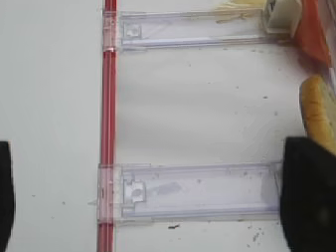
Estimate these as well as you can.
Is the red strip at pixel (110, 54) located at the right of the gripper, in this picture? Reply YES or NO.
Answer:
NO
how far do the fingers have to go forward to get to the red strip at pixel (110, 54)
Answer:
About 0.253 m
